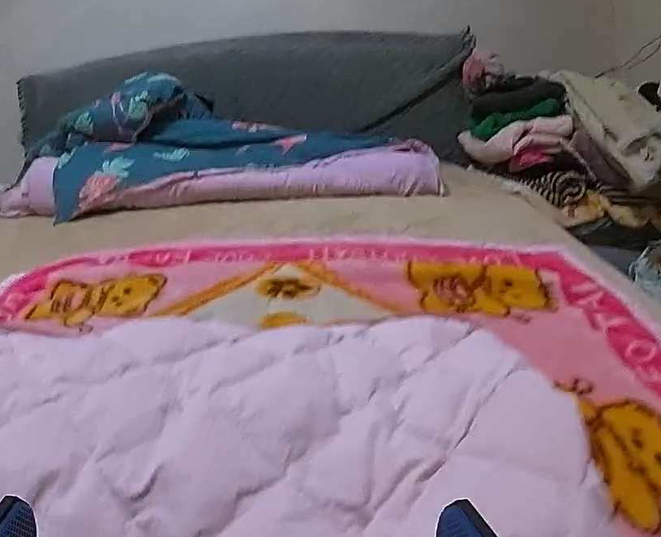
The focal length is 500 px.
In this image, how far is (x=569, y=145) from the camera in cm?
159.8

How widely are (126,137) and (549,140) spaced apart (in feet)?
4.711

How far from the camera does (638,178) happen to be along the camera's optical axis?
145.5 cm

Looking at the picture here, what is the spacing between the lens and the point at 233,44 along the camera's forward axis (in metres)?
2.069

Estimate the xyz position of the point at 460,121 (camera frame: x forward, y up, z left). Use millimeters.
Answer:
(2065, 653, -577)

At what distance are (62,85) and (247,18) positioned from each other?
3.010ft

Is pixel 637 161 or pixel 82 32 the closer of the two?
pixel 637 161

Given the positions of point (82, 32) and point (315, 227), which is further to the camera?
point (82, 32)

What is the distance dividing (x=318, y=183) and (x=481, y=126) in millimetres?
864

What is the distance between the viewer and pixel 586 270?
75.0cm

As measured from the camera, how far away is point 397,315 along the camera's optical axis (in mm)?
607

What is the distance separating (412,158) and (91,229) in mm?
930

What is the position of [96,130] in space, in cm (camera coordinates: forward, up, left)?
(152.7, 50.6, 76.9)

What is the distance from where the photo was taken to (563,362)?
478mm

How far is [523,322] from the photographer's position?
0.572m

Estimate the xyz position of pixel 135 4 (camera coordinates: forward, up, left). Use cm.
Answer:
(206.1, 134.4, 85.8)

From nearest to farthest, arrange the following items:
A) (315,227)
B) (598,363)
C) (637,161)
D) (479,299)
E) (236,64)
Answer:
(598,363), (479,299), (315,227), (637,161), (236,64)

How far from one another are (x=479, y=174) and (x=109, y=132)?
132.6cm

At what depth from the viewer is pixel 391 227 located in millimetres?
1068

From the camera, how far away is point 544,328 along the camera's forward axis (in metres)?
0.555

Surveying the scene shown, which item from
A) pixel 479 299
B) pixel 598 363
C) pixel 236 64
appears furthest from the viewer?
pixel 236 64

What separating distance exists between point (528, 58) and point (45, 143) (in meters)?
2.172

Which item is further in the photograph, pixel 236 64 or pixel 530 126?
pixel 236 64
